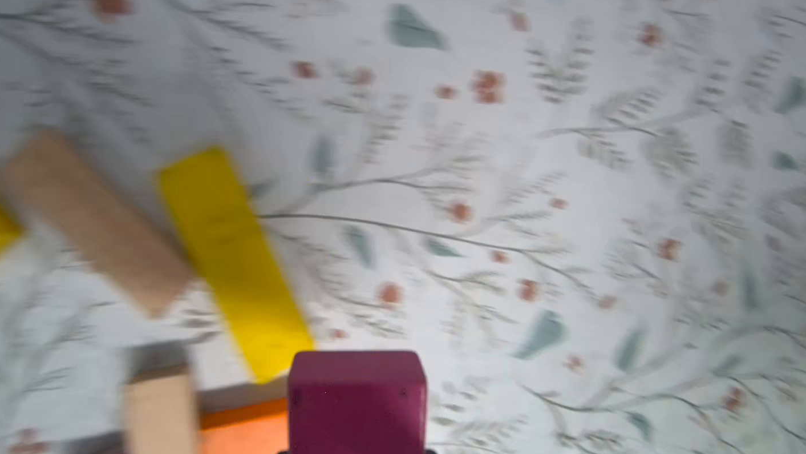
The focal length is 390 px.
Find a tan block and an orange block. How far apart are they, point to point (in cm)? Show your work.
Tan block: at (53, 181), depth ~ 14.0 cm
Orange block: at (244, 436), depth ~ 15.8 cm
Offset in the image plane ~ 11.5 cm
Depth offset = 15.8 - 14.0 = 1.8 cm
Total distance = sqrt(offset in the image plane**2 + depth offset**2) = sqrt(11.5**2 + 1.8**2) = 11.6 cm
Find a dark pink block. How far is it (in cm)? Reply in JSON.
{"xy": [358, 395], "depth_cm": 7.4}
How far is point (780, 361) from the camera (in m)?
0.25
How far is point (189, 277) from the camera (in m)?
0.15
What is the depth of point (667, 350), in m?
0.23
